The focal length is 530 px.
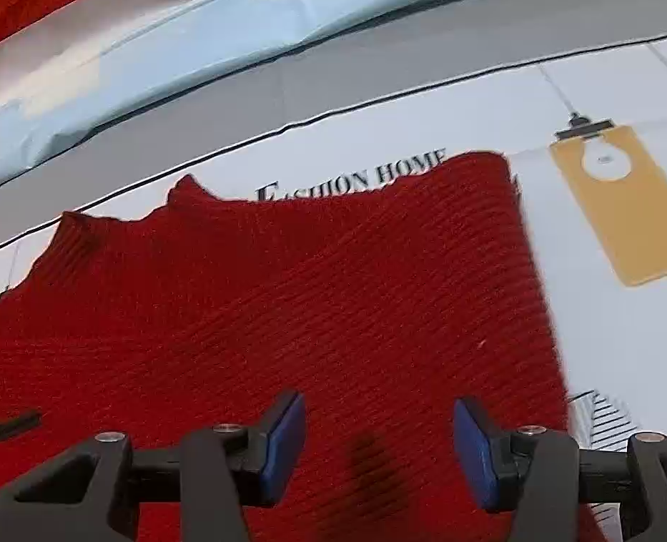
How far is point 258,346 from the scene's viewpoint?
22.3 centimetres

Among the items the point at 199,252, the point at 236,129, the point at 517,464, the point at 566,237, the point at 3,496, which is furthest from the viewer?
the point at 236,129

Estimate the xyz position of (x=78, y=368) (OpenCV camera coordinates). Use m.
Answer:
(-0.130, 0.049, 0.248)

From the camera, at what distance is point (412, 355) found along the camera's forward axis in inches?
7.99

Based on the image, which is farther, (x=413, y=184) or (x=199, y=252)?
(x=199, y=252)

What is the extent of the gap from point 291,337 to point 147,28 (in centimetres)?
47.8

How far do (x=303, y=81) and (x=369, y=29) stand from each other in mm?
82

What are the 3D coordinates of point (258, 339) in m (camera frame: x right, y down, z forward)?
(-0.032, 0.029, 0.226)

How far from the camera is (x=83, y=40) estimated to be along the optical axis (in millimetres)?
575

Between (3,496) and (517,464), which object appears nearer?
(3,496)

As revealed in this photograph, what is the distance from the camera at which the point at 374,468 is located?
17.4 cm

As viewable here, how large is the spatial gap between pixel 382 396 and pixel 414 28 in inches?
13.30

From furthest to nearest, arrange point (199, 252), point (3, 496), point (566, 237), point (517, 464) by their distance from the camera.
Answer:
point (199, 252), point (566, 237), point (517, 464), point (3, 496)

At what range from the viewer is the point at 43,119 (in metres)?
0.504

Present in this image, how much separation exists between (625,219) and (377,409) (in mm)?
173

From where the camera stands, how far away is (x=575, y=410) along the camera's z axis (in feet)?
0.680

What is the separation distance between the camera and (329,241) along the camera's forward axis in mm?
269

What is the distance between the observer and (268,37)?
0.453 m

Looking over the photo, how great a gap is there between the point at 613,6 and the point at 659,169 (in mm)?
202

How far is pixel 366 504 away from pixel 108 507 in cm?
11.6

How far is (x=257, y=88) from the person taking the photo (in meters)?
0.423

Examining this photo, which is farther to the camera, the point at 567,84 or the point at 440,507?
the point at 567,84

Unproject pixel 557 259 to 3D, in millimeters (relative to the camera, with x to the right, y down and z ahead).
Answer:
(112, -6, 252)
